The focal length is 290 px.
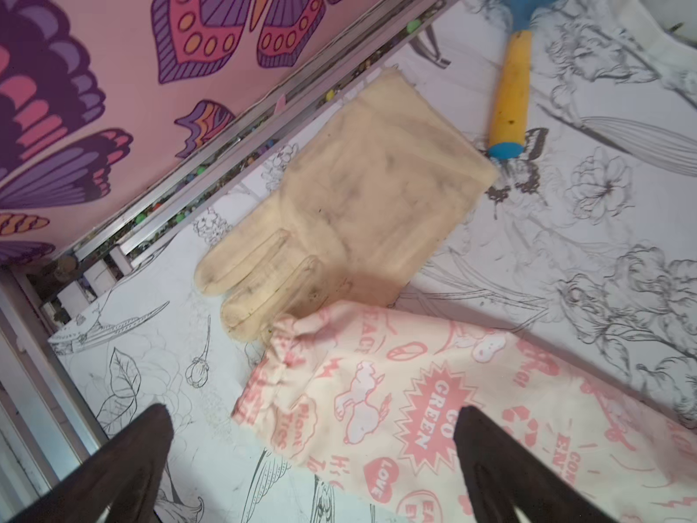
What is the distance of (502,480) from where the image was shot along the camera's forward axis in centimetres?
7.9

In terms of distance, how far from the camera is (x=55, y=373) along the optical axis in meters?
0.22

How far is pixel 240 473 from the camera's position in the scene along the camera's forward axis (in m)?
0.23

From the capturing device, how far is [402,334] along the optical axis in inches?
8.76

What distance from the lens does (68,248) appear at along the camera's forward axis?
259 millimetres

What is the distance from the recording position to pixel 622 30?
0.29m

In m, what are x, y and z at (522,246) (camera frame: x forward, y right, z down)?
(0.268, 0.145, -0.012)

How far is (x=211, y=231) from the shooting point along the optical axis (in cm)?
24.1

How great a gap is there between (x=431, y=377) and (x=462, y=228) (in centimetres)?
12.0

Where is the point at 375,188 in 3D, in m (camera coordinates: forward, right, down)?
(0.253, 0.021, -0.058)

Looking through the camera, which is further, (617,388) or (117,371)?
(617,388)

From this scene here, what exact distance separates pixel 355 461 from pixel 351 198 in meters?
0.20

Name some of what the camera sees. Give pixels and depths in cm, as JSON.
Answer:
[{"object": "jacket", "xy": [522, 385], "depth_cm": 24.0}]

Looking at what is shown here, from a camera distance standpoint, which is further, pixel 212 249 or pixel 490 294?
pixel 490 294

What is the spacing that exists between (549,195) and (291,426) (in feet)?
0.93

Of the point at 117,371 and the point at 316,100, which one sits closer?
the point at 117,371

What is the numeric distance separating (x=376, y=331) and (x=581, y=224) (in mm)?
203

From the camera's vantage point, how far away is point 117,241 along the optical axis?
25.7 centimetres
